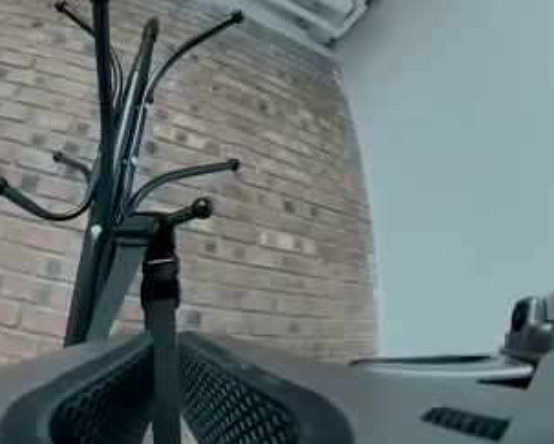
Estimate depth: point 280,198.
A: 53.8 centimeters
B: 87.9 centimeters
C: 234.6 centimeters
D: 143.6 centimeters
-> B
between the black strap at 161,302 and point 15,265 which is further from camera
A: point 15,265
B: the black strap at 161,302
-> A
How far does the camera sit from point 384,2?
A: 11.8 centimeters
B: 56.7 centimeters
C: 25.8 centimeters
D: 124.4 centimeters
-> D
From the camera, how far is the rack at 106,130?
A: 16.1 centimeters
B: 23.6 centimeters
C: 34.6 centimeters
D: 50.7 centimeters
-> B
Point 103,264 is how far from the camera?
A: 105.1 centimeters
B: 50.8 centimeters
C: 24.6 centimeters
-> C
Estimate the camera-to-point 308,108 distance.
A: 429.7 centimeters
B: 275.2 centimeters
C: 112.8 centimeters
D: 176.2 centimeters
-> C
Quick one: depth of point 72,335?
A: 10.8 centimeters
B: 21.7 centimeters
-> B
